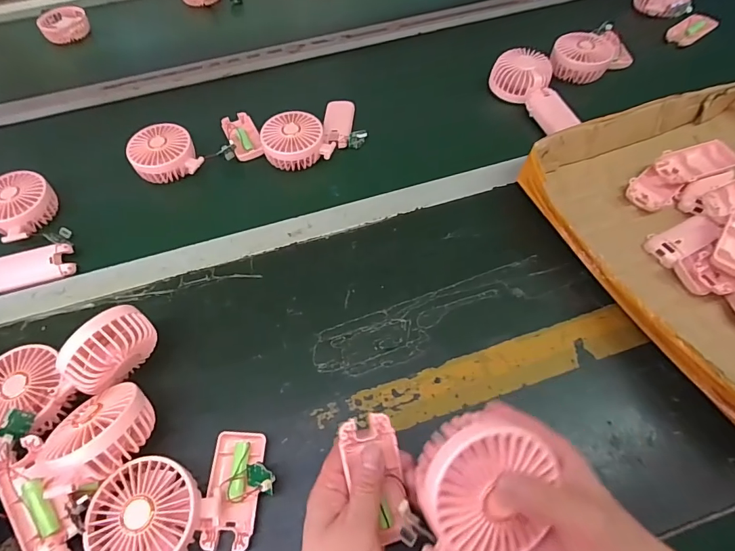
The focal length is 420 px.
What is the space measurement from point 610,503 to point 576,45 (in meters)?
0.652

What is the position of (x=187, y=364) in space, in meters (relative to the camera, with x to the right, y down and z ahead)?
(-0.193, 0.095, 0.436)

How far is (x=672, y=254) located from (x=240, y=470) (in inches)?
20.06

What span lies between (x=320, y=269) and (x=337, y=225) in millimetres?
65

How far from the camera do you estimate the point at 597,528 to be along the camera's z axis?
0.884 ft

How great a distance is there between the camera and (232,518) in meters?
0.366

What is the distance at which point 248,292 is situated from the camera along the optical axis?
1.609ft

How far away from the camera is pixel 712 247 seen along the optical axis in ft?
1.595

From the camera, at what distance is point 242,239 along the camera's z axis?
52.1 centimetres

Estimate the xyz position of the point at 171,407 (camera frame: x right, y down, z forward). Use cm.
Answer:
(-19.7, 13.2, 40.7)

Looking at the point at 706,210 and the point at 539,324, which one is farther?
the point at 706,210

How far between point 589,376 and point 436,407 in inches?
6.19

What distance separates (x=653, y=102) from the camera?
0.582m

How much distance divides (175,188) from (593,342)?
566 mm

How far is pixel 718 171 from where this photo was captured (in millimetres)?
555

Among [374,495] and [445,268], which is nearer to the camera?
[374,495]

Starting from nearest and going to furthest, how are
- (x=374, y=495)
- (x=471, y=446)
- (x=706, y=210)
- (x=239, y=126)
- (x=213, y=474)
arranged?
1. (x=471, y=446)
2. (x=374, y=495)
3. (x=213, y=474)
4. (x=706, y=210)
5. (x=239, y=126)

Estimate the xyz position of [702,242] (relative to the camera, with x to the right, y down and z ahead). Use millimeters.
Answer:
(359, -36, 494)

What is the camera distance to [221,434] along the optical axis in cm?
39.1

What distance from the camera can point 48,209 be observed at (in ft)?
1.718

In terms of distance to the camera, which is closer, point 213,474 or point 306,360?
point 213,474

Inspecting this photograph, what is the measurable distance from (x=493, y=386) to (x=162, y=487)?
0.321 meters

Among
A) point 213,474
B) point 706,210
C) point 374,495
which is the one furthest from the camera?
point 706,210
